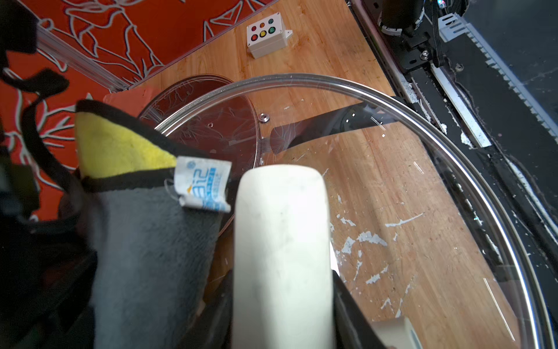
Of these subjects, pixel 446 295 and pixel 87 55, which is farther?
pixel 87 55

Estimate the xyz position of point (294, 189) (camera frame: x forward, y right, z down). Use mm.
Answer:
(83, 5, 8)

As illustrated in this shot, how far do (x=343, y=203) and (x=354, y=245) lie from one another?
0.058 meters

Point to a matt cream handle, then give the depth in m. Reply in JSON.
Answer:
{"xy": [280, 241], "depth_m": 0.076}

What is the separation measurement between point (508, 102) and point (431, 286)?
258 millimetres

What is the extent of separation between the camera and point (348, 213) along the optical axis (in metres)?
0.294

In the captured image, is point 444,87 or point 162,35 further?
point 162,35

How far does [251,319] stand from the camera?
0.229 ft

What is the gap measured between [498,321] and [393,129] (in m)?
0.242

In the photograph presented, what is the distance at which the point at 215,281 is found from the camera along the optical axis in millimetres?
213

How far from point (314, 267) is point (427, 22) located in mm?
442

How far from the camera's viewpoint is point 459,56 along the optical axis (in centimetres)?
30.6

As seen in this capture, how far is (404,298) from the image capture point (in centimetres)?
24.6

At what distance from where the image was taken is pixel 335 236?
292mm

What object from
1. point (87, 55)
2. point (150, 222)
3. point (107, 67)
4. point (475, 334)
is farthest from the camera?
point (107, 67)

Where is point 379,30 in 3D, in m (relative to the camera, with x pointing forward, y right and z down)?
(0.360, 0.179, -0.239)

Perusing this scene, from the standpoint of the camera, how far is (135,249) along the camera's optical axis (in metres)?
0.089

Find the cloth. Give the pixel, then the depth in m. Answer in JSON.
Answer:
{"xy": [151, 241], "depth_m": 0.091}

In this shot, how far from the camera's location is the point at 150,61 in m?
0.613
